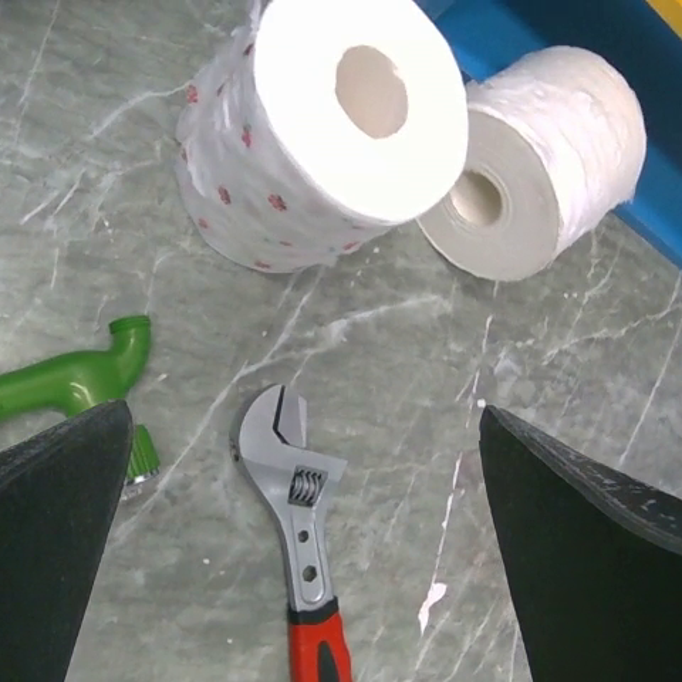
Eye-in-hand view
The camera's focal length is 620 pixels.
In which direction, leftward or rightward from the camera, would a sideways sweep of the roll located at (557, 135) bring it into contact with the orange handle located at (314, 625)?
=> leftward
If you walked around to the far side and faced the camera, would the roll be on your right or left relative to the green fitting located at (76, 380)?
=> left
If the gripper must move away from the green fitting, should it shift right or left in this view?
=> right
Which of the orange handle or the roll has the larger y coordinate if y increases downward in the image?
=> the orange handle
